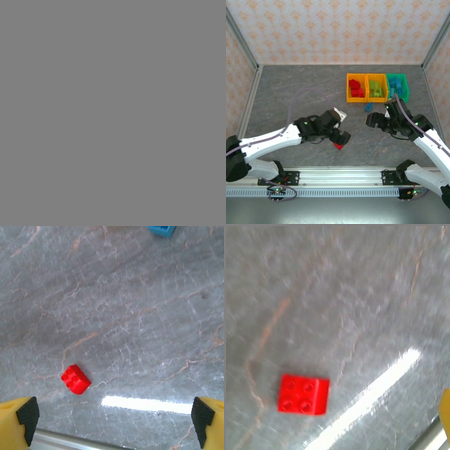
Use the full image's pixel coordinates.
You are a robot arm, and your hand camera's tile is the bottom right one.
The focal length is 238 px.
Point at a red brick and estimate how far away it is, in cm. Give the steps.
Location: (303, 394)
Endpoints: (278, 392), (328, 398)
Size in the image = sqrt((328 - 278)**2 + (398 - 392)**2) = 50 px
True size ~ 4.7 cm
Depth = focal length * true size / size in the image = 238 * 4.7 / 50 = 22.4 cm
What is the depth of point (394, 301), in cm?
26.0
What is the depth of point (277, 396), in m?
0.225
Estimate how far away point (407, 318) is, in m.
0.259
